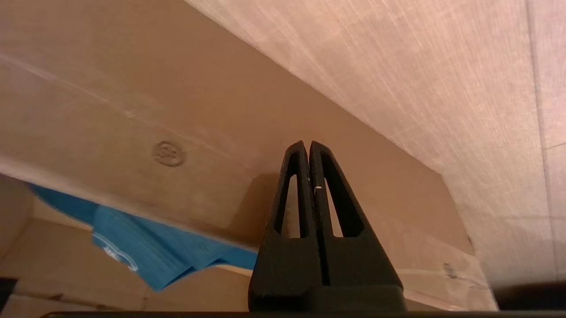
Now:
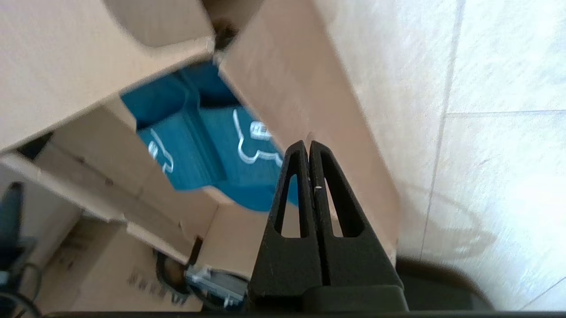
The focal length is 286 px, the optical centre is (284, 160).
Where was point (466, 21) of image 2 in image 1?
[544, 63]
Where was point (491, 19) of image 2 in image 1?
out of view
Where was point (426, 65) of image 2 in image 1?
[509, 113]
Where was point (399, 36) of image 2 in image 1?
[471, 101]
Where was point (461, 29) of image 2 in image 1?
[540, 71]
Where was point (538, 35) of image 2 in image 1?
out of view
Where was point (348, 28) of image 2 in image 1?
[413, 114]
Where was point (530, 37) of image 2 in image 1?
out of view
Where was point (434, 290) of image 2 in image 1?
out of view
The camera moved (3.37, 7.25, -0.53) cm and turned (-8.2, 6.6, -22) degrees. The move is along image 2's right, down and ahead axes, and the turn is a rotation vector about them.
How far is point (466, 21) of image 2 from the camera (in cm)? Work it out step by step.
Match in image 1: (544, 63)
Lens distortion: small
Without the rotation = (544, 63) rotated by (8.2, -6.6, 22) degrees = (520, 122)
Disparity in y = 122 - 21 = 101 px
Pixels from centre = 122 - 160 = -38 px
Depth = (focal length * move down - pixels from centre * move ahead) / disparity = (286 * 7.25 - (-38) * (-0.53)) / 101 = (2073.5 - 20.14) / 101 = 2053.36 / 101 = 20.3 cm
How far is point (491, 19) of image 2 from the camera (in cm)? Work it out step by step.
Match in image 1: out of view, so can't triangulate
Depth by eye ≈ 19.4 cm
